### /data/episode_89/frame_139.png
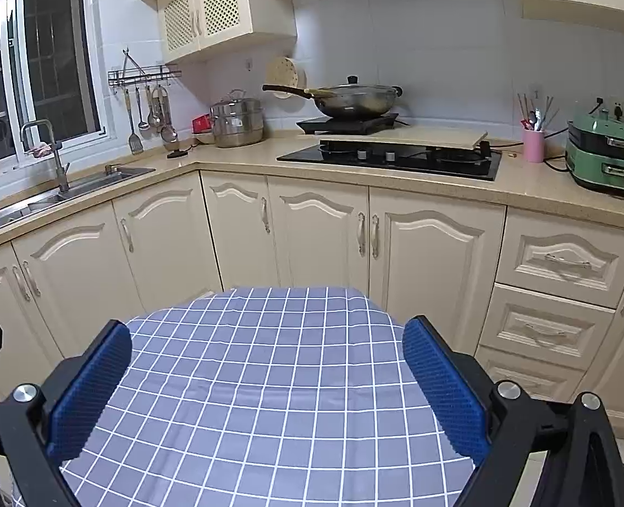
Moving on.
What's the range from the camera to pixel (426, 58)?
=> 117.1 centimeters.
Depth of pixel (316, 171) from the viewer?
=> 105.0 centimeters.
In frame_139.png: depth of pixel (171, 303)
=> 144.1 centimeters.
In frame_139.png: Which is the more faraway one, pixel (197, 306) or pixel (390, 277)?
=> Pixel (390, 277).
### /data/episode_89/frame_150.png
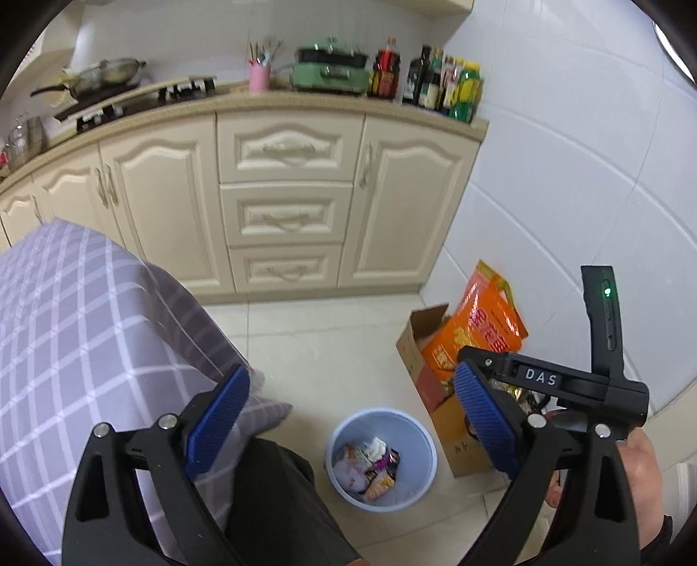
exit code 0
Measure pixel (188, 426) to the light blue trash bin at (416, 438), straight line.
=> 63.0 centimeters.
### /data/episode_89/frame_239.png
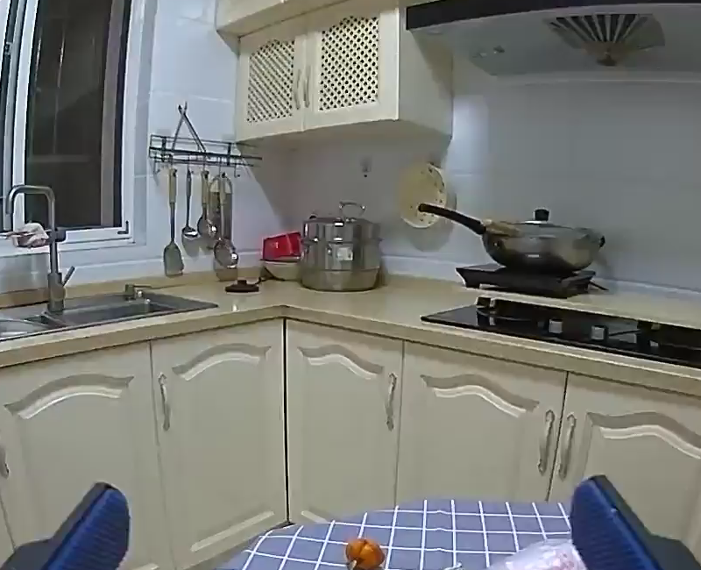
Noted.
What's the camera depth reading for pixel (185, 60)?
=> 182.4 centimeters.
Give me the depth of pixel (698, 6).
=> 83.3 centimeters.
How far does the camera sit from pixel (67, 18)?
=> 152.4 centimeters.
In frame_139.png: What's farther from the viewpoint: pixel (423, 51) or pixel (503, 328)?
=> Pixel (423, 51).
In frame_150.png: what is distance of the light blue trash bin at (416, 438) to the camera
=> 57.1 centimeters.
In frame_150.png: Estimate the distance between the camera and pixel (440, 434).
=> 76.9 centimeters.
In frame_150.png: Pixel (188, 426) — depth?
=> 6.7 centimeters.
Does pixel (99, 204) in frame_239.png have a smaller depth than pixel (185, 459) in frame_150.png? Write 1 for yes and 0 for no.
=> 0
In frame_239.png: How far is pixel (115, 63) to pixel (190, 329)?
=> 108.6 centimeters.
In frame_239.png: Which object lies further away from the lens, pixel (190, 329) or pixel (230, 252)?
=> Pixel (230, 252).
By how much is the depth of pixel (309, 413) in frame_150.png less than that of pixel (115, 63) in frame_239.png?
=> 89.3 centimeters.
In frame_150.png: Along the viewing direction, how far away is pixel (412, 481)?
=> 53.9 centimeters.
